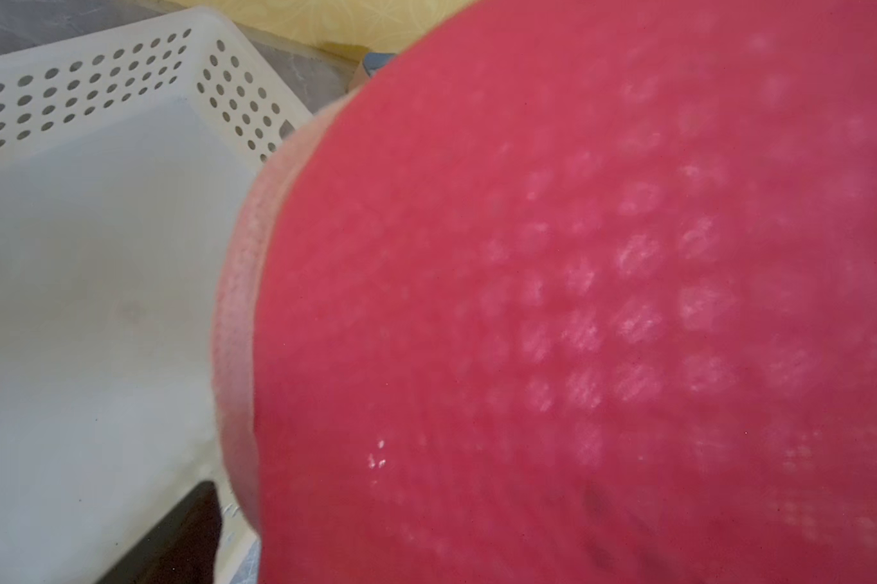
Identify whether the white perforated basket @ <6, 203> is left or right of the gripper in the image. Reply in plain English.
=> In the photo, the white perforated basket @ <6, 203> is found to the left of the gripper.
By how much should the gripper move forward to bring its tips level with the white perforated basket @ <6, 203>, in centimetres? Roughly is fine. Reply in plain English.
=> To be level with the white perforated basket @ <6, 203>, the gripper must still advance 19 centimetres.
